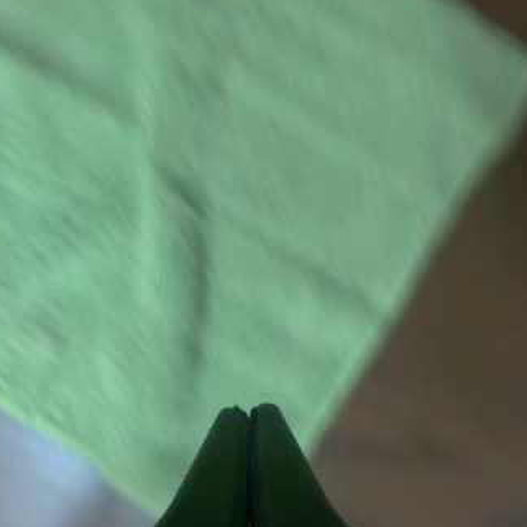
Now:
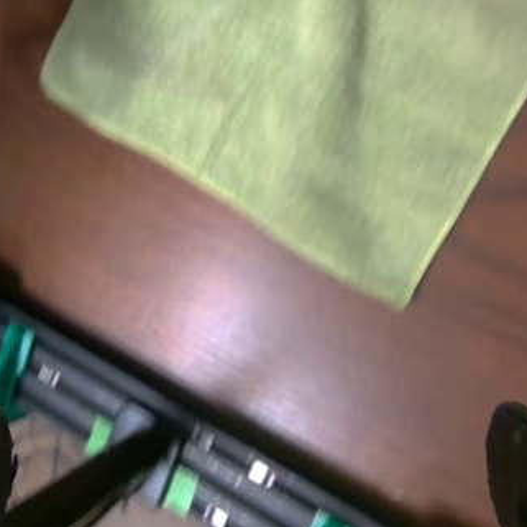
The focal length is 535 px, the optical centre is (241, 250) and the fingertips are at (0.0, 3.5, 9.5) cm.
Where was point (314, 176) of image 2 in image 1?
[156, 437]
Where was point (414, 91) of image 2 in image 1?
[254, 352]
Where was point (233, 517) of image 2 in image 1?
out of view
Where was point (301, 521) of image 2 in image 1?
out of view
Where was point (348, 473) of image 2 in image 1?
out of view
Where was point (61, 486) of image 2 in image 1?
out of view
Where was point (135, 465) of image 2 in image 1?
out of view
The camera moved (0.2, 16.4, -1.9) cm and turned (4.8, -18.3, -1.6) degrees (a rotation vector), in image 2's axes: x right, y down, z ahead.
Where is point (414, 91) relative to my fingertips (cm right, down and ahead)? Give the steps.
In image 1: (254, 352)
Lens distortion: small
Without the rotation = (254, 352) rotated by (-4.8, 18.3, 1.6) degrees = (431, 410)
Disparity in y = 410 - 91 = 319 px
Pixels from centre = 410 - 250 = 160 px
Depth = (focal length * move down - pixels from centre * move ahead) / disparity = (535 * 16.4 - 160 * (-1.9)) / 319 = (8774 - (-304)) / 319 = 9078 / 319 = 28.5 cm
Right of the camera = (x - centre x) * depth / focal length = (414 - 241) * 28.5 / 535 = 9.2 cm
Down from the camera = (y - centre y) * depth / focal length = (91 - 250) * 28.5 / 535 = -8.5 cm
From the fingertips = (right, down, depth) - fingertips = (9.2, -8.5, 28.5) - (0.0, 3.5, 9.5) = (9.2, -12.0, 19.0) cm
Between the fingers? no
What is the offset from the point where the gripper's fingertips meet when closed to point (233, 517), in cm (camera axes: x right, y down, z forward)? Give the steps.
In image 1: out of view, so can't triangulate
Depth: about 30.8 cm
Right of the camera = (x - centre x) * depth / focal length = (233 - 241) * 30.8 / 535 = -0.5 cm
Down from the camera = (y - centre y) * depth / focal length = (517 - 250) * 30.8 / 535 = 15.4 cm
From the fingertips = (right, down, depth) - fingertips = (-0.5, 15.4, 30.8) - (0.0, 3.5, 9.5) = (-0.5, 11.9, 21.3) cm
Between the fingers? no
